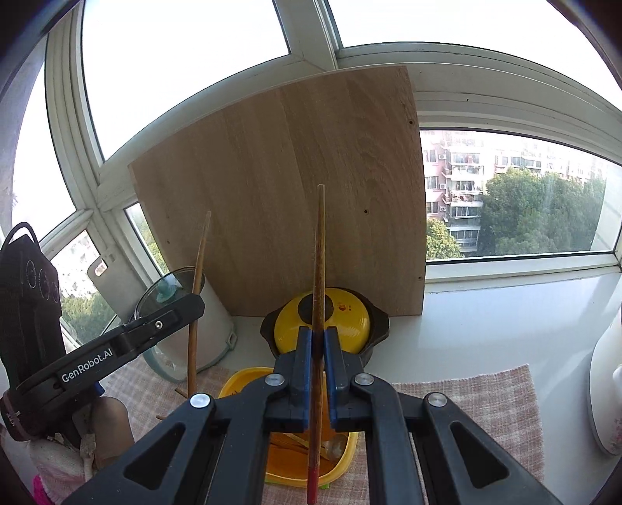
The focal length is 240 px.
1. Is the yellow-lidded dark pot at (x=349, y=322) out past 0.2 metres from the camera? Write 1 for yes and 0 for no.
1
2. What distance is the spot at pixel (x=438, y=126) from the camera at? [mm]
~290 millimetres
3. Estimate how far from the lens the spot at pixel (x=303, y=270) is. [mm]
~418 millimetres
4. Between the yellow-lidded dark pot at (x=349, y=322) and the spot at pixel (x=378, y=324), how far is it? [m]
~0.04 metres
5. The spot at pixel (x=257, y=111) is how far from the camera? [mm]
~280 millimetres
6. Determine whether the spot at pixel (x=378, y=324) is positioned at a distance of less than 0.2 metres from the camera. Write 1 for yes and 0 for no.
0
